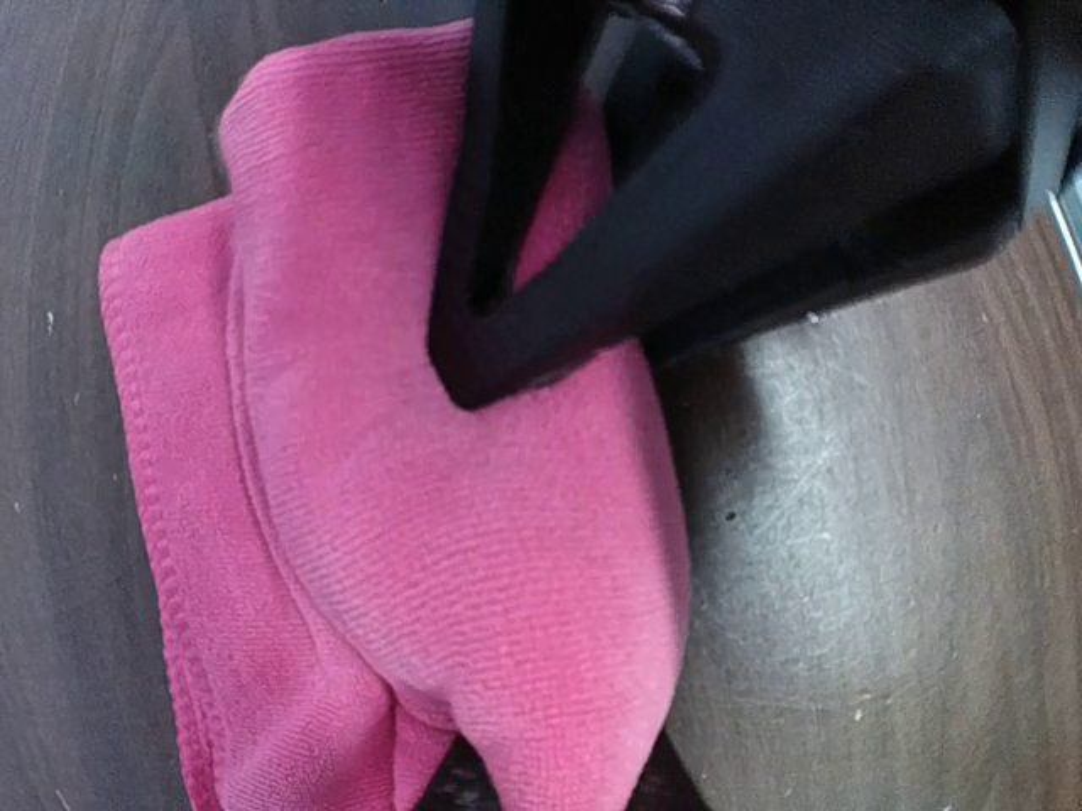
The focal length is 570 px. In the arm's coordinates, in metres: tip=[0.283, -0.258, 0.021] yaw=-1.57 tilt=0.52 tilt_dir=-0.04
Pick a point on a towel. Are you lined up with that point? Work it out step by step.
Towel: at (396, 570)
Spot straight below the gripper: (562, 716)
Error right in the image ≈ -0.023 m
Error up in the image ≈ 0.031 m
Image right, in the arm's axes = (cos(yaw), sin(yaw)) = (cos(-1.57), sin(-1.57)) = (0.001, -1.000)
Image up, in the arm's axes = (-sin(yaw), cos(yaw)) = (1.000, 0.001)
Move = error right * image right + error up * image up = -0.023 * (0.001, -1.000) + 0.031 * (1.000, 0.001) = (0.031, 0.023) m
New position = tip + move = (0.283, -0.258) + (0.031, 0.023) = (0.314, -0.235) m
Length of the move = sqrt(0.031^2 + 0.023^2) = 0.039 m
Lined up (within 0.02 m)? 0.039 >= 0.02, so no
